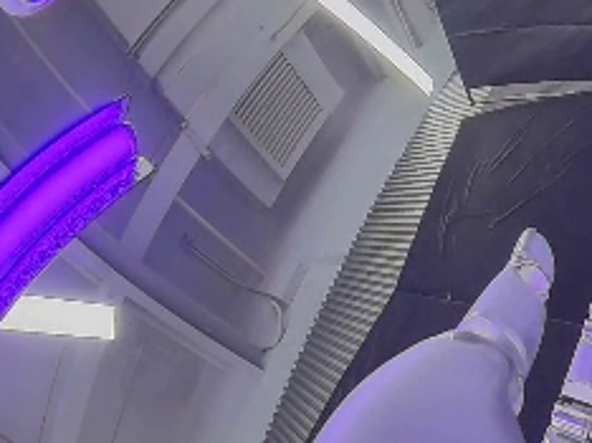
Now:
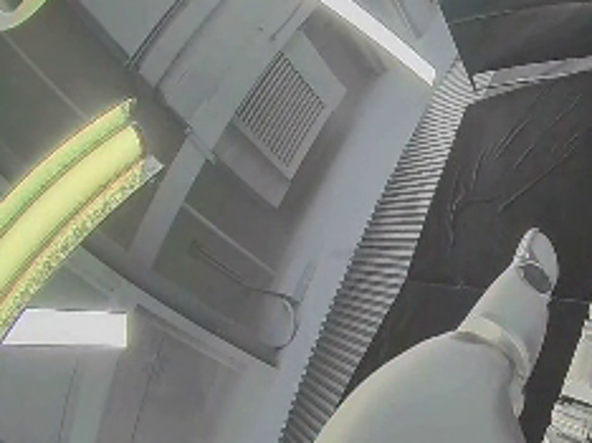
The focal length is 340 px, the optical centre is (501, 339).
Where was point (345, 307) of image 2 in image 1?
[333, 313]
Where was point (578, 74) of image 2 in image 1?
[574, 95]
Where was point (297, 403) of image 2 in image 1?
[282, 407]
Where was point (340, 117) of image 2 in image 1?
[336, 121]
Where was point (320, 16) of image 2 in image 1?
[321, 19]
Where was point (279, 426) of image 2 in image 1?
[263, 428]
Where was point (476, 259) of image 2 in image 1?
[466, 274]
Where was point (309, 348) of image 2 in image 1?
[296, 351]
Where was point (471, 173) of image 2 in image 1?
[465, 187]
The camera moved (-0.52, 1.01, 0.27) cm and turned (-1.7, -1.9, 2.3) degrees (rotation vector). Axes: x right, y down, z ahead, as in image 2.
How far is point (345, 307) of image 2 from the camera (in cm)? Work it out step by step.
Same point in image 1: (333, 313)
Lens distortion: too large to triangulate
Estimated depth ≈ 143.4 cm
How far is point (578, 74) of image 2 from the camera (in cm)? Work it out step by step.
Same point in image 1: (574, 95)
Lens distortion: too large to triangulate
Estimated depth ≈ 113.7 cm
